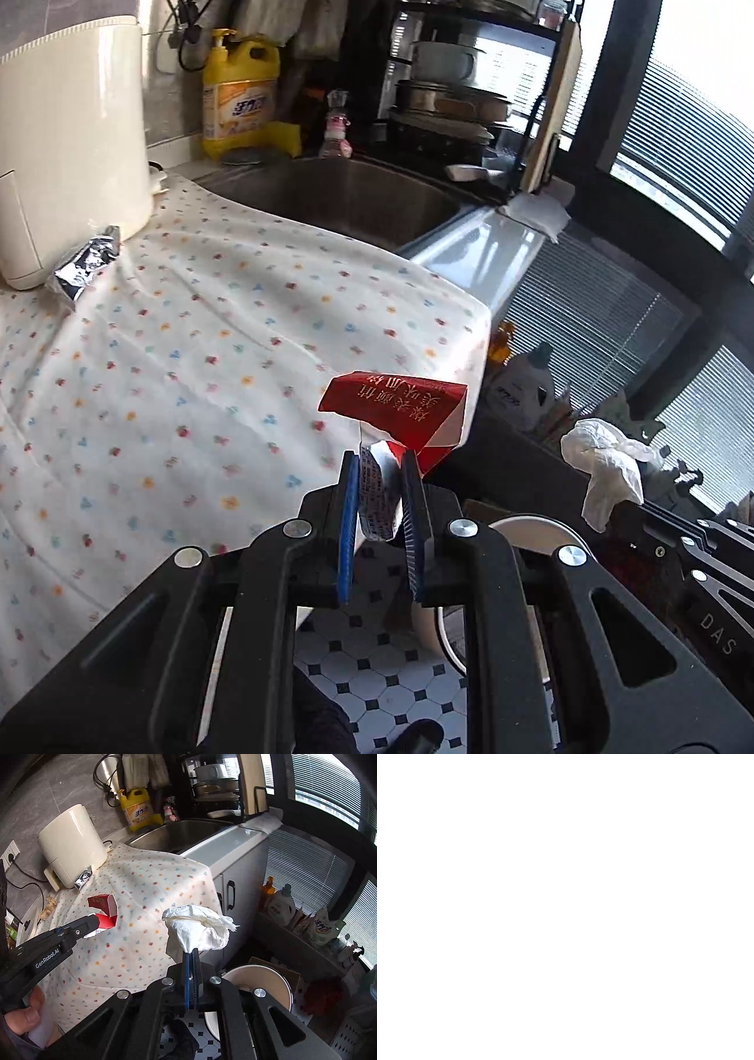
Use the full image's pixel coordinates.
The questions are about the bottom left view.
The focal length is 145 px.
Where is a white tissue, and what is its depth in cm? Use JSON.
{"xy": [198, 928], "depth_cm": 12.4}
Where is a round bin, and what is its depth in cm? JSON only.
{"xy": [265, 977], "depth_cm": 35.4}
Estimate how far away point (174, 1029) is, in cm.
77.1
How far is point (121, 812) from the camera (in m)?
0.524
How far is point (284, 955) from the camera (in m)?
0.840
